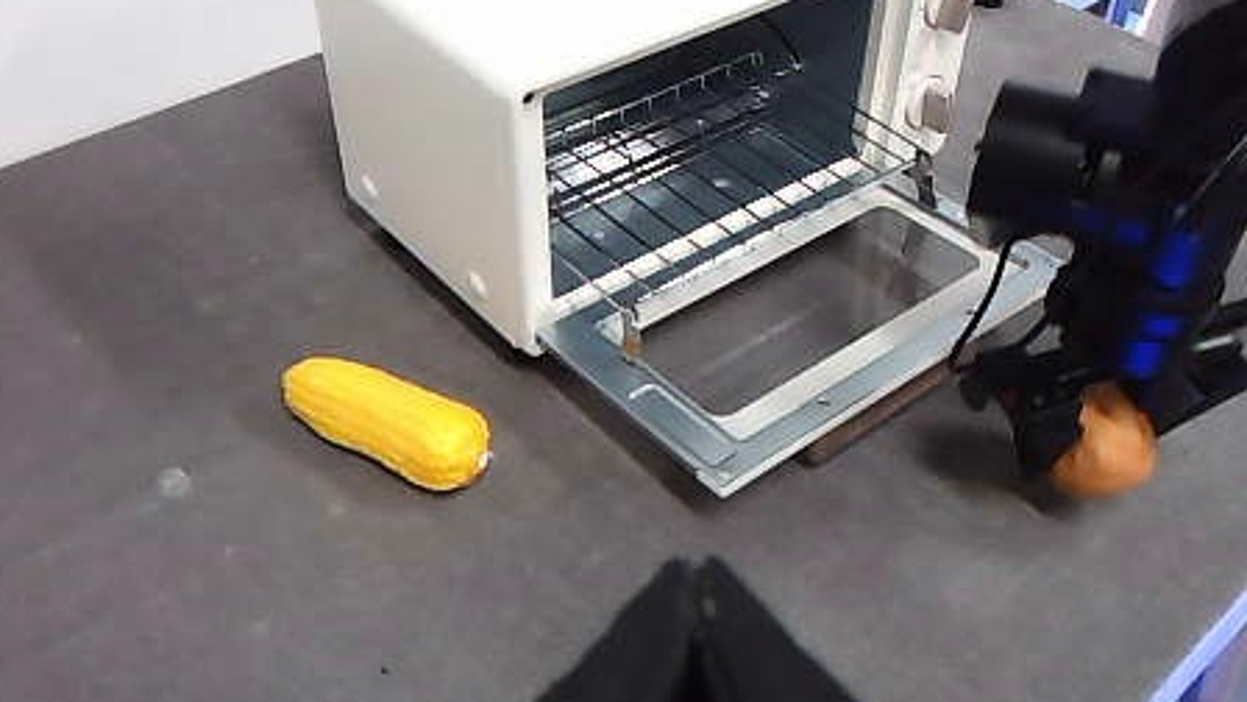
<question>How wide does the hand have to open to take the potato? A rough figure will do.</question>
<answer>roughly 41 millimetres</answer>
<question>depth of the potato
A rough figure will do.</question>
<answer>It's roughly 621 millimetres from the lens.</answer>
